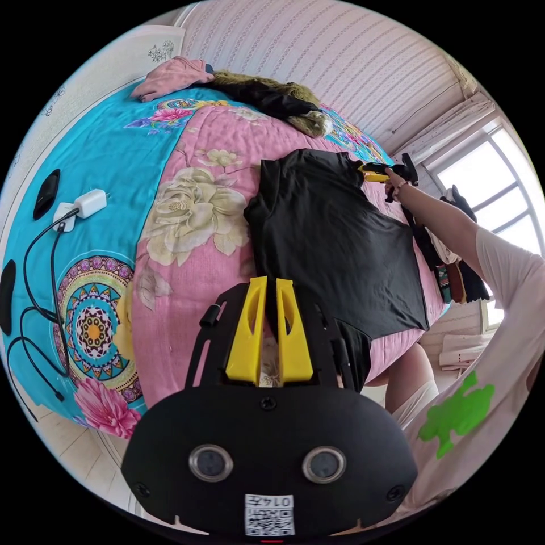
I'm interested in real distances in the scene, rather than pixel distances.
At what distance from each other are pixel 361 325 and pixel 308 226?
211mm

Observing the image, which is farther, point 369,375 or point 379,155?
point 379,155

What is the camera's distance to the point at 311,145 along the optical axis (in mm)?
442

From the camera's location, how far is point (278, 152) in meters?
0.34

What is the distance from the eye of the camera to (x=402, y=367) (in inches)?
18.18

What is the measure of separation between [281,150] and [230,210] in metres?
0.27

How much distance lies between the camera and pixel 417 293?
0.47m

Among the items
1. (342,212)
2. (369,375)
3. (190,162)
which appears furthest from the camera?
(342,212)

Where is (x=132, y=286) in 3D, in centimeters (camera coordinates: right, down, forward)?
(-17.4, 1.1, 14.8)

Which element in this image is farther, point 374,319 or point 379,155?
point 379,155

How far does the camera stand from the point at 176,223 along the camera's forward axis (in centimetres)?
19.0

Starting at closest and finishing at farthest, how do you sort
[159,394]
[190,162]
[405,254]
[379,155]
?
[159,394]
[190,162]
[405,254]
[379,155]

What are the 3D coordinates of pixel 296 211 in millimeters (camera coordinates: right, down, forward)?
(40, -123, 282)

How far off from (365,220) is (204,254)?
0.44 meters

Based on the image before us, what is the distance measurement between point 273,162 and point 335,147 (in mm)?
479

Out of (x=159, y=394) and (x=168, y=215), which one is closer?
(x=159, y=394)

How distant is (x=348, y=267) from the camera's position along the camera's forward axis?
29.4cm

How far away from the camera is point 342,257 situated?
11.63 inches

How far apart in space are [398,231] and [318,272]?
21.37 inches

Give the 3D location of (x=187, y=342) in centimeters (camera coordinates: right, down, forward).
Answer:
(-9.7, 7.2, 15.3)

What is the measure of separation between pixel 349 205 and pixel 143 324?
1.639 ft

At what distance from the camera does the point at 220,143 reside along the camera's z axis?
10.76 inches

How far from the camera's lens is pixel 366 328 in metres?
0.27
